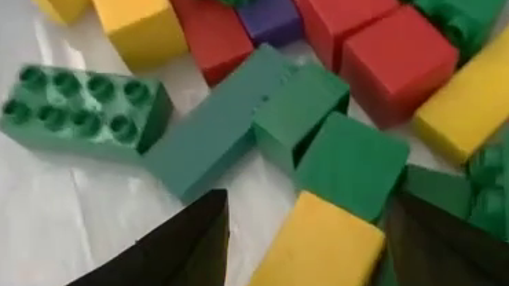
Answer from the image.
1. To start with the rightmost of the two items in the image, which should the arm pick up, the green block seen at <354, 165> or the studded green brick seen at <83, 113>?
The green block
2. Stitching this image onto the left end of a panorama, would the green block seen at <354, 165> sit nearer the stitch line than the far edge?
Yes
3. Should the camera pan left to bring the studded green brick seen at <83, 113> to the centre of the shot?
Yes
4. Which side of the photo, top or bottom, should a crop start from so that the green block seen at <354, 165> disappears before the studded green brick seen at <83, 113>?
Bottom
